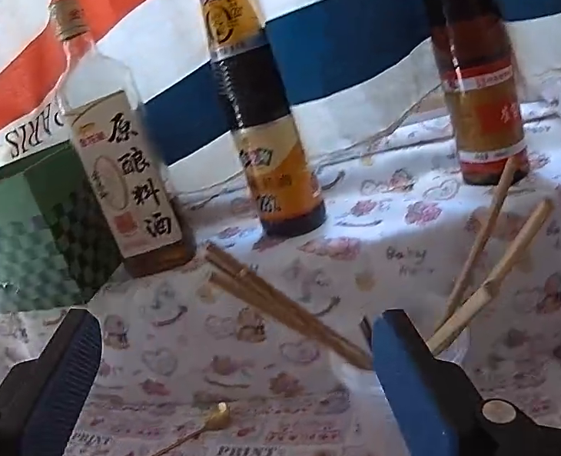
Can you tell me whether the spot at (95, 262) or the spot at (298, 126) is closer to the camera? The spot at (298, 126).
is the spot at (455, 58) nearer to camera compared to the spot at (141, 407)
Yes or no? Yes.
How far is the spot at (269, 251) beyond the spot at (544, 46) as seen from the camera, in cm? 9.8 centimetres.
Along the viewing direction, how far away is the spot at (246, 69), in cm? 35.2 centimetres.
